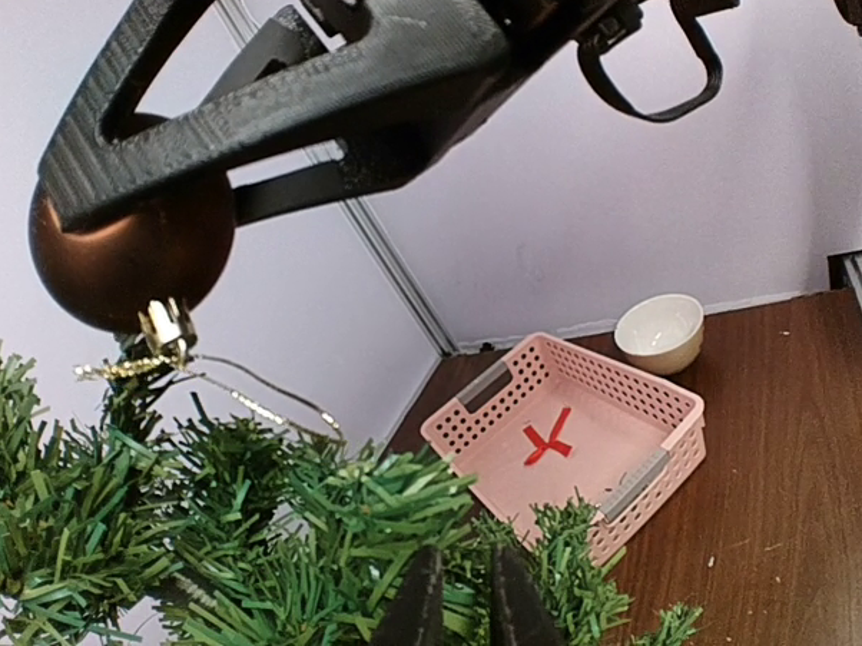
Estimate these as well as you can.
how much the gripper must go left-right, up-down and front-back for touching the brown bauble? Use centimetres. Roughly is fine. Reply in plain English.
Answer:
Move 5 cm to the left, 7 cm up and 1 cm forward.
